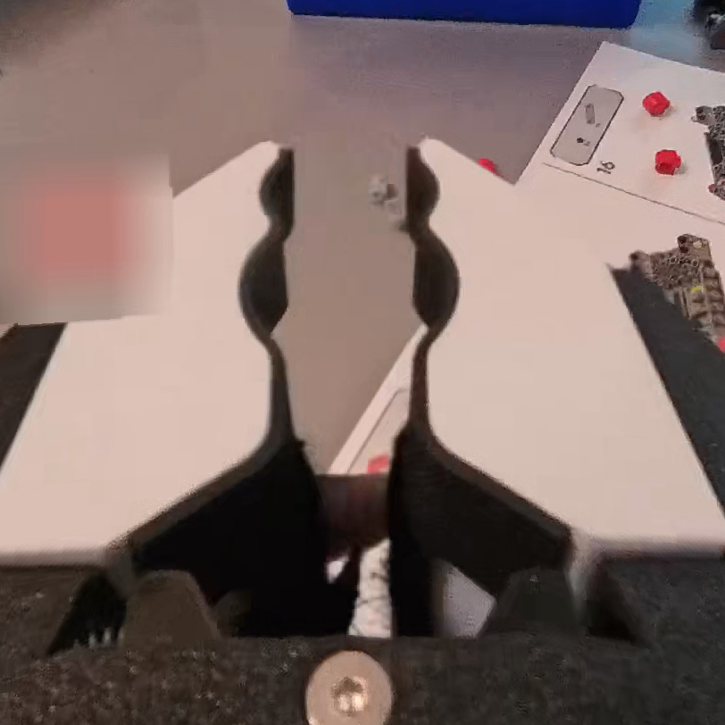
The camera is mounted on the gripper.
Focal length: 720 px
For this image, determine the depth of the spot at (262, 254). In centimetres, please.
9.9

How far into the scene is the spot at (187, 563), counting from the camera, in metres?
0.072

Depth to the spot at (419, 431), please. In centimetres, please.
7.7

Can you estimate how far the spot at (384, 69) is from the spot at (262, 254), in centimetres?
27.9

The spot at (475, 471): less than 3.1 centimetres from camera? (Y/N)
N

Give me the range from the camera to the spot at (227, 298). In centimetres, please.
9.1

